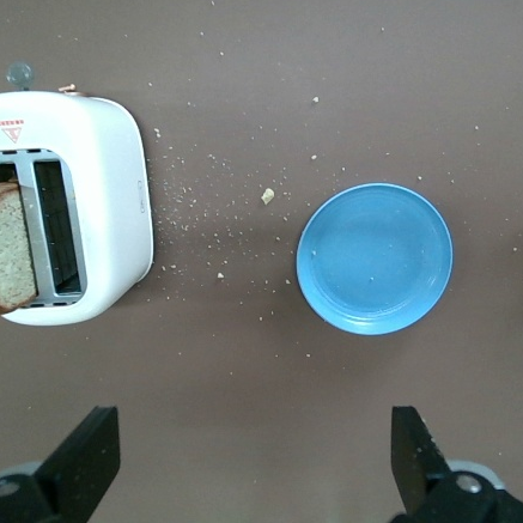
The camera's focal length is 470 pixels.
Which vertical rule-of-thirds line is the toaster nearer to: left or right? Left.
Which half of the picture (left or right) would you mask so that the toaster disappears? Left.
